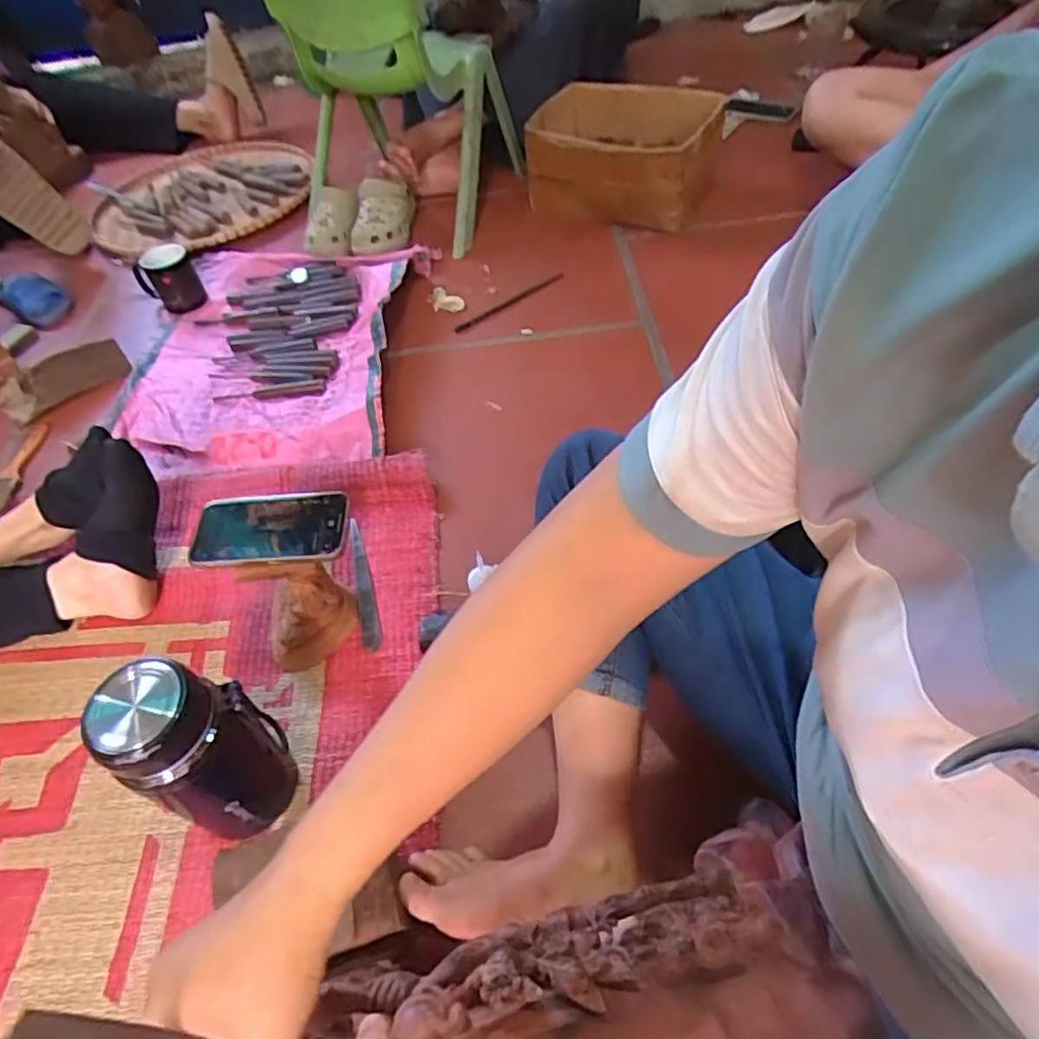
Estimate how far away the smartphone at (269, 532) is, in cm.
64.9
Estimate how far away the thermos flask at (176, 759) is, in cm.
57.9
